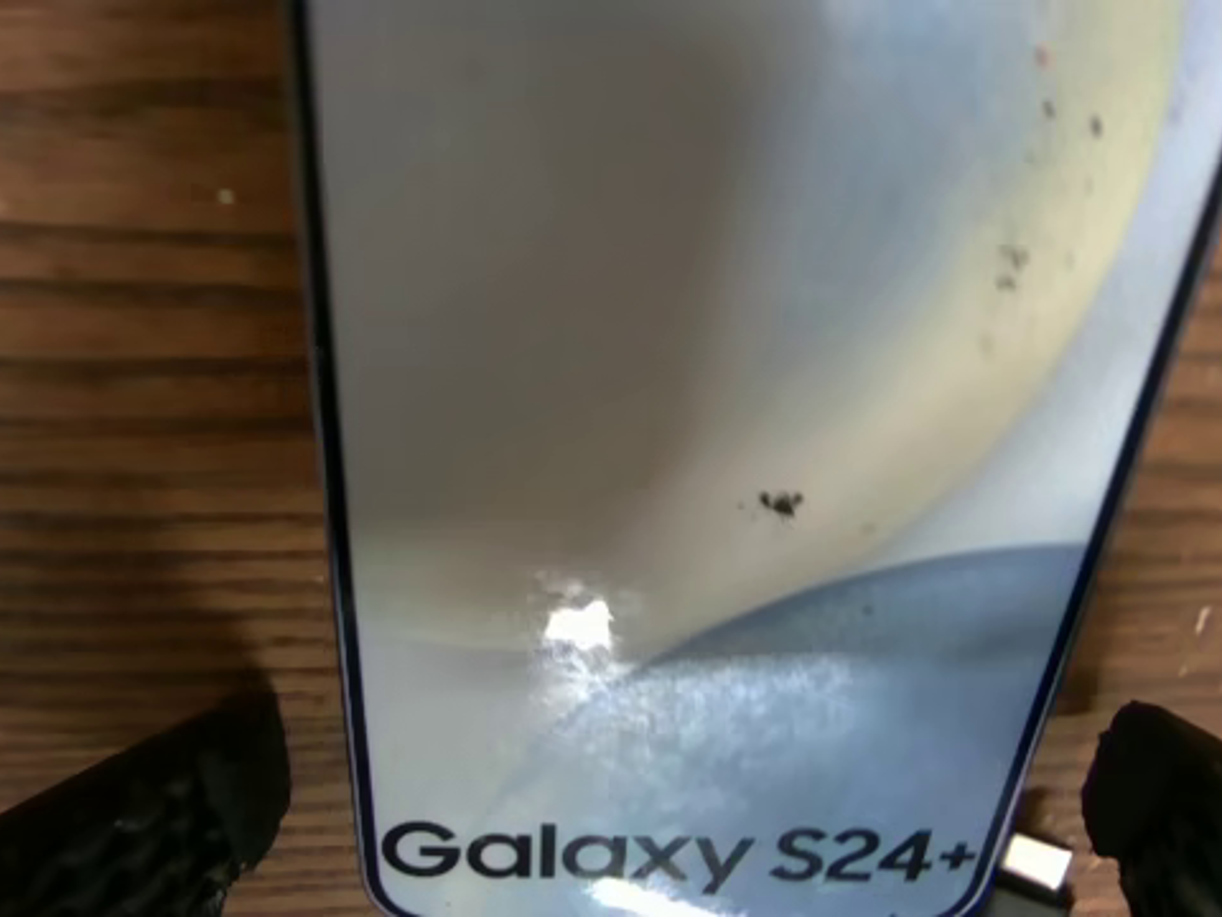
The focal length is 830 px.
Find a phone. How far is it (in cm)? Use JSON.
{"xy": [759, 253], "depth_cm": 6.9}
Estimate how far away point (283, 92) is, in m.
0.07
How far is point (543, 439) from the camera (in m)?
0.07
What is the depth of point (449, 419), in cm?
7.4
